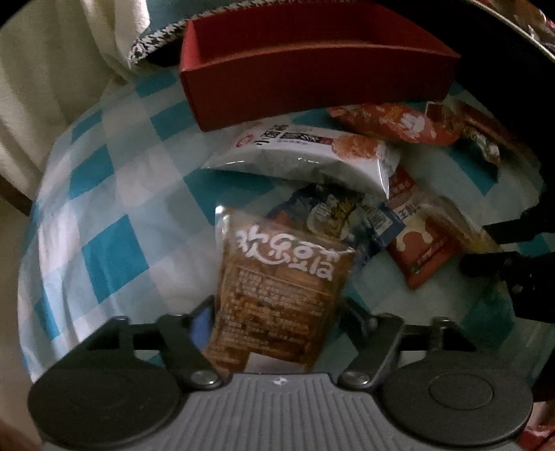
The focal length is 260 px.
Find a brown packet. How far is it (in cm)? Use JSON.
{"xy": [282, 278], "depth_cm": 12.4}
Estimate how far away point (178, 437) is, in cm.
3.9
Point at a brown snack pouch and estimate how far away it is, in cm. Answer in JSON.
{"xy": [423, 246], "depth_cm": 15.6}
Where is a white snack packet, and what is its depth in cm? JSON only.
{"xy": [288, 151], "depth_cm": 15.3}
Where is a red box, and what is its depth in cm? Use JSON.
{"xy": [251, 63], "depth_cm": 15.6}
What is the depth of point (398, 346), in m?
0.078
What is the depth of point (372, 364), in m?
0.066
